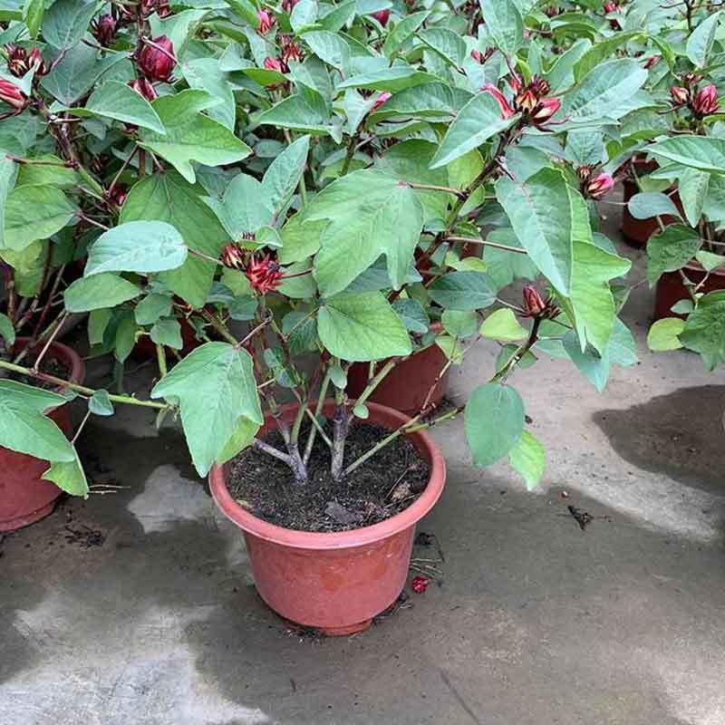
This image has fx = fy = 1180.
Q1. Kindly provide the distance between the pot rim at 351,535 and the large green leaf at 188,224. Answer in m. Just the number.
A1. 0.46

Q2. How far back from the lens is the pot rim at 351,535? Answer in m. Just the number.
A2. 1.52

Q3. I want the one farther from the camera, the terracotta colored pot at 334,557 or the dark red flower at 158,59.
A3. terracotta colored pot

Q4. Who's closer to the camera, the surface at 659,610 or the surface at 68,1?
A4. surface at 68,1

Q5. So how far away from us is the large green leaf at 188,224 in this picture? Answer in m. Just the number.
A5. 1.33

Q6. i need the depth for the surface at 109,547
Answer in m. Just the number.
A6. 1.85

